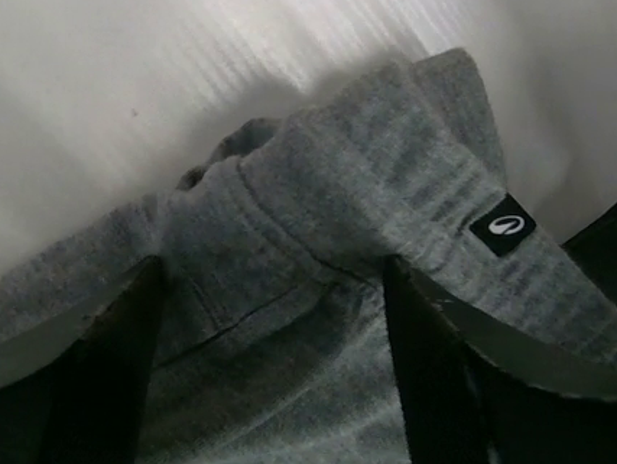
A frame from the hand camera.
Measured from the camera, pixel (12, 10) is 0.14 metres away.
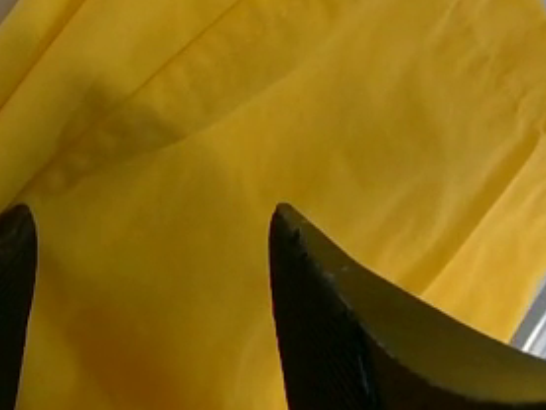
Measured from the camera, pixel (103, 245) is 0.16 metres away.
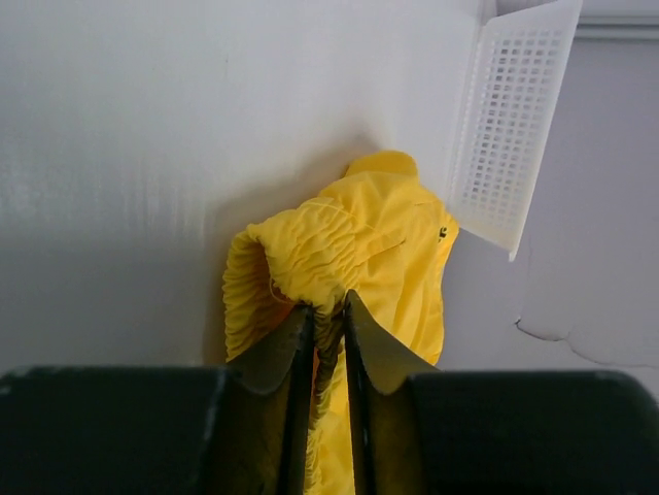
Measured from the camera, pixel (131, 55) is 0.08 metres away.
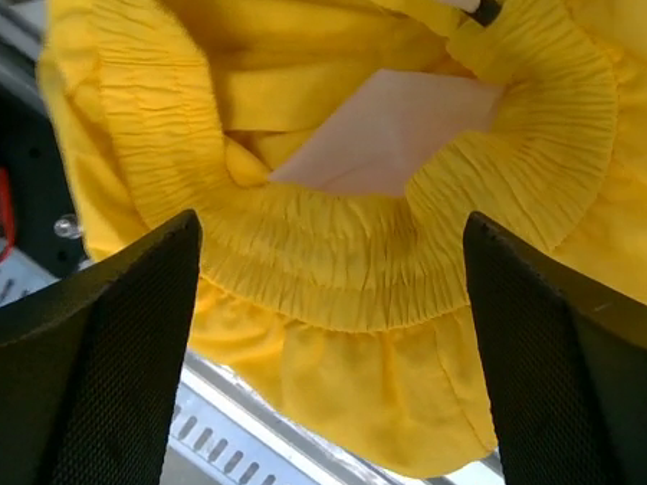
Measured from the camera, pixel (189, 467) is 0.32 metres away.
